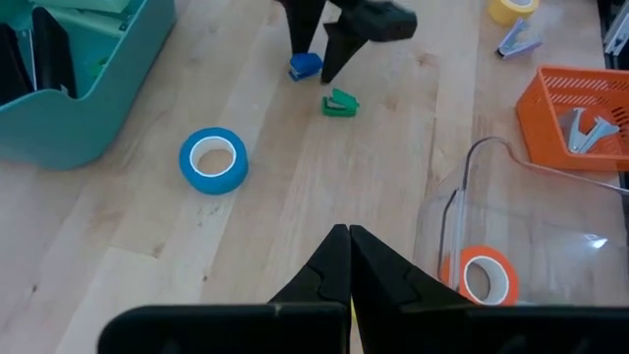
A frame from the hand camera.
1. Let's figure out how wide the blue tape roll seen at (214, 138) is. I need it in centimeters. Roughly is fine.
approximately 6 cm
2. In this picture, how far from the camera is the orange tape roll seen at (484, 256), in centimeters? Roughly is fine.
approximately 29 cm
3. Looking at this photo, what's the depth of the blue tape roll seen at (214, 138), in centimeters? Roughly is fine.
approximately 31 cm
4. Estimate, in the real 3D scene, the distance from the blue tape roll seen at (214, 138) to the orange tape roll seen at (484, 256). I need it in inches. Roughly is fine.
approximately 11 in
